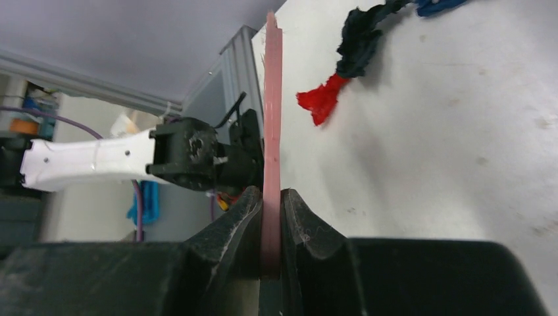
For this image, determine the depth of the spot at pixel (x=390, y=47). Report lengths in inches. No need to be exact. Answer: 12
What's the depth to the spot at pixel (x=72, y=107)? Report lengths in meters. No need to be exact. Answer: 2.07
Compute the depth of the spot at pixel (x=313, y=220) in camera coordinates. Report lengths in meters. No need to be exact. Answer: 0.10
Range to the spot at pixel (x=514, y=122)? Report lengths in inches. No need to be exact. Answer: 9
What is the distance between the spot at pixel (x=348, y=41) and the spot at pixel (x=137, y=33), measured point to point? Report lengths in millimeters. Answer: 409
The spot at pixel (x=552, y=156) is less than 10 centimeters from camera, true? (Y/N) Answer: N.
